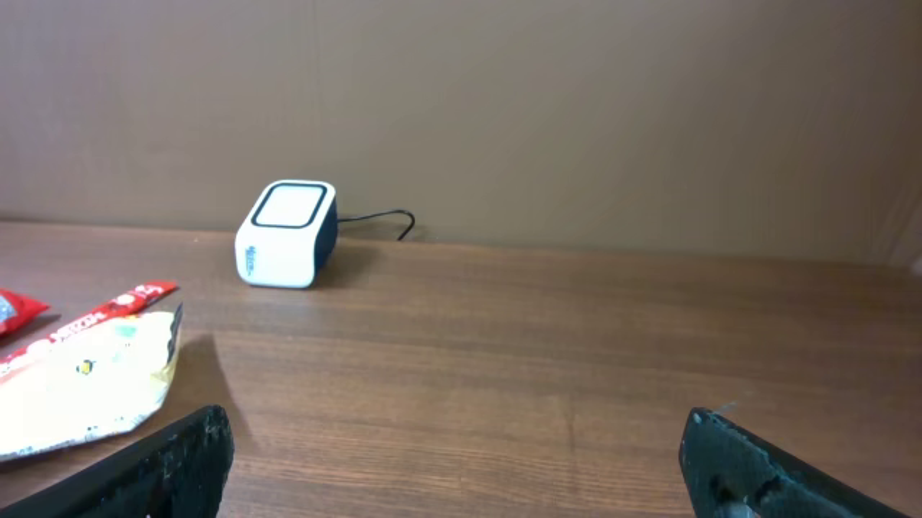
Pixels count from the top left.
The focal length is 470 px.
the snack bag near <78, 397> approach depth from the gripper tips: 7 inches
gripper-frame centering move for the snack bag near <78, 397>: 10 inches to the left and 6 inches down
